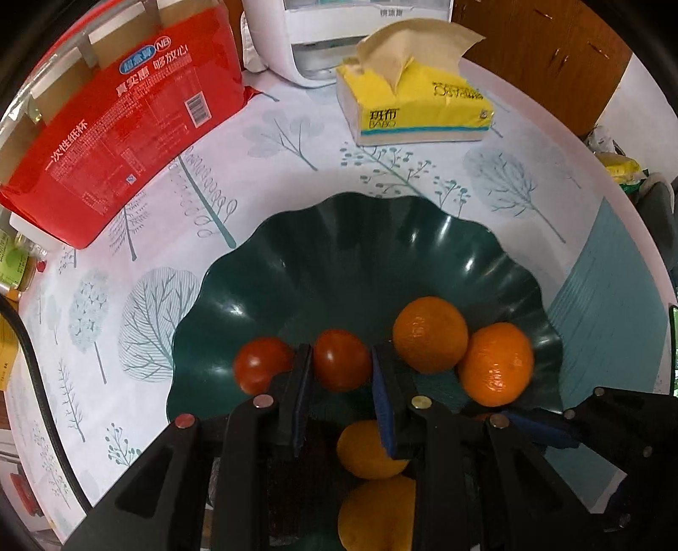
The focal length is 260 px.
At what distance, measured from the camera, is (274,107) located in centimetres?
24.0

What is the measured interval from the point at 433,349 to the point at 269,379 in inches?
3.17

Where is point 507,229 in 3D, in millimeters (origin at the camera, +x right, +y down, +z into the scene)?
(138, -47, 176)

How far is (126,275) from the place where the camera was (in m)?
0.177

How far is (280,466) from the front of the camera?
0.087 metres

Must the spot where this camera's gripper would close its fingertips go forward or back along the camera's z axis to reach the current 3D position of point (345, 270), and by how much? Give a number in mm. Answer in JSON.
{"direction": "forward", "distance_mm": 29}

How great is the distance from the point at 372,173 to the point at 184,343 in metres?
0.185

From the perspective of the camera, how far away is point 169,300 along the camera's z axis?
16.7 cm

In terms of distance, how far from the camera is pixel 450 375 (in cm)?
13.6

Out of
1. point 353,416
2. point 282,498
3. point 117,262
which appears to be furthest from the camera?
point 117,262

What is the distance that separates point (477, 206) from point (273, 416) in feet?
0.668

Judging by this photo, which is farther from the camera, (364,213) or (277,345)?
(364,213)

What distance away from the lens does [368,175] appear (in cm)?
19.6

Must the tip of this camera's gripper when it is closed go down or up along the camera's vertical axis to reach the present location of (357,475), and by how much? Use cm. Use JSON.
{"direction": "down", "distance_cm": 5.6}

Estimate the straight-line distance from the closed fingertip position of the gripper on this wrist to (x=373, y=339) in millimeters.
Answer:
27

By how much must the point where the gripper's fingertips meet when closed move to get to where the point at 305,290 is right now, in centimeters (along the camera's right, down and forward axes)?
(-1.9, -3.3, 2.6)

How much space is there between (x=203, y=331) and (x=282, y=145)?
0.585ft

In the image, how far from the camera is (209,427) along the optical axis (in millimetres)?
69

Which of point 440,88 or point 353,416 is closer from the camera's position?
point 353,416

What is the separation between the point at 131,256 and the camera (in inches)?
7.22

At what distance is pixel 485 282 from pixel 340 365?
0.105 m

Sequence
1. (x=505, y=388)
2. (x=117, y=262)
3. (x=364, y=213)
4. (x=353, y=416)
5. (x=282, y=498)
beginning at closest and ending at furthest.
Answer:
(x=282, y=498), (x=505, y=388), (x=353, y=416), (x=364, y=213), (x=117, y=262)

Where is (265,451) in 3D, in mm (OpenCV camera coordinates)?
(-21, 48, 63)

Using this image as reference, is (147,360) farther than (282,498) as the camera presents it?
Yes

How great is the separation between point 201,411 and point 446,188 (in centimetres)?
23.8

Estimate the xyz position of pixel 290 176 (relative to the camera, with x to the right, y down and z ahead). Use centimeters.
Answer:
(-3.9, -9.1, 19.9)

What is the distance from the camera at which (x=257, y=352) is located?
122 mm
